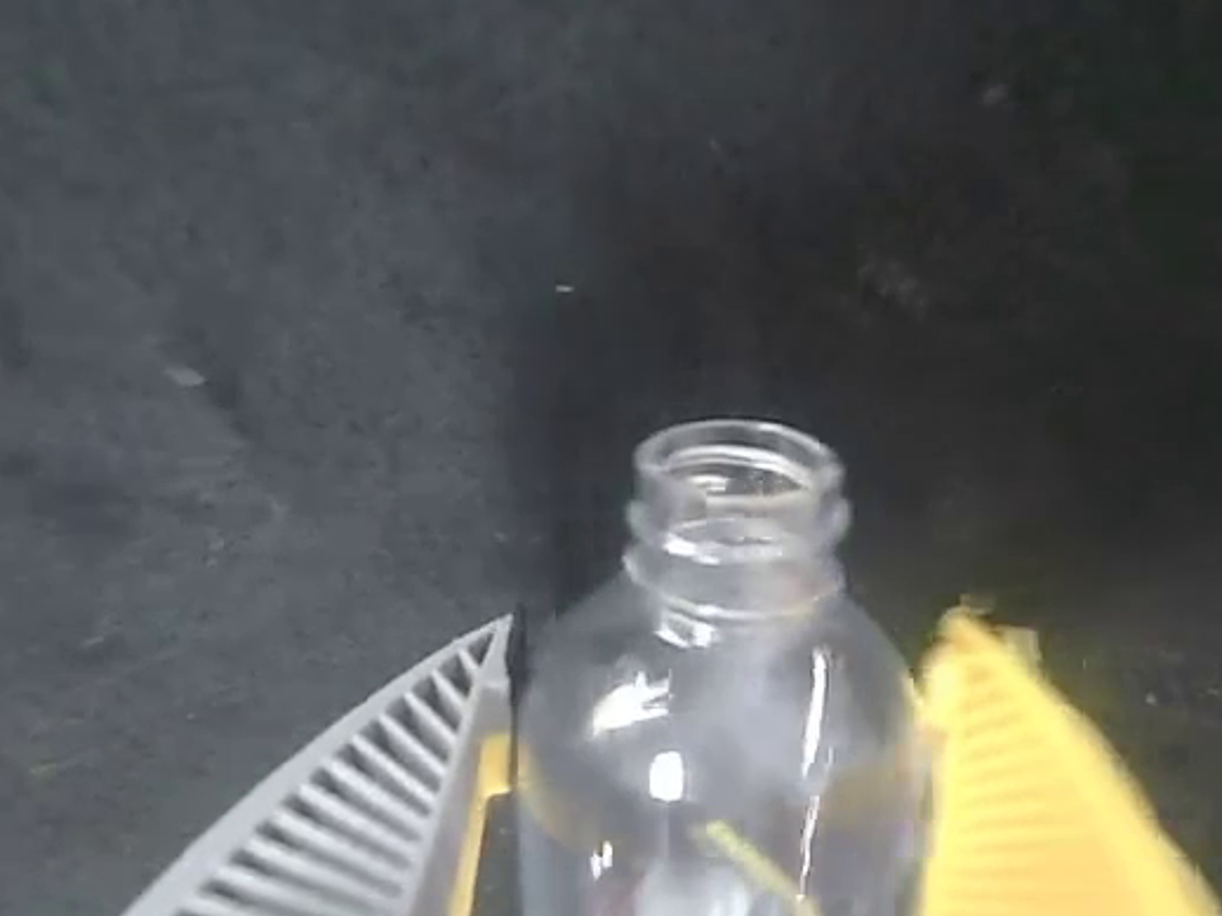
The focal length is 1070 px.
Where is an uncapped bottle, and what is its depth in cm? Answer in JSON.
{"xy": [728, 686], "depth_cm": 10.9}
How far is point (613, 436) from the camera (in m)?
0.128
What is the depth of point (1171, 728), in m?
0.132
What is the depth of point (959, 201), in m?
0.112
